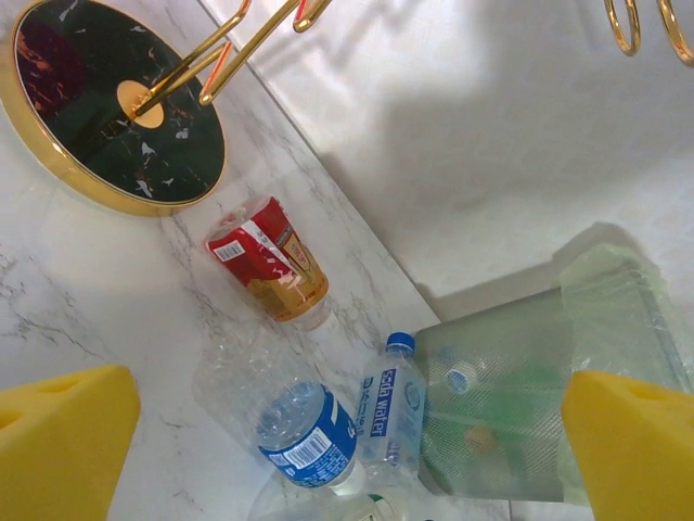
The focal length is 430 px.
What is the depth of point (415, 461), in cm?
39.5
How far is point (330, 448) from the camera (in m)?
0.293
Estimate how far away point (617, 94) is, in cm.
42.4
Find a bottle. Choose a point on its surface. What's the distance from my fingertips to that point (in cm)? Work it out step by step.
Where the fingertips would meet: pixel (349, 391), depth ~ 9.5 cm
Bottle: pixel (392, 401), depth ~ 40.8 cm
Ahead = object depth - fingertip depth = 40.8 - 9.5 = 31.3 cm
Right of the fingertips ~ 4.4 cm
Down from the fingertips ~ 10.7 cm
Straight-line distance = sqrt(ahead**2 + right**2 + down**2) = sqrt(31.3**2 + 4.4**2 + 10.7**2) = 33.4 cm
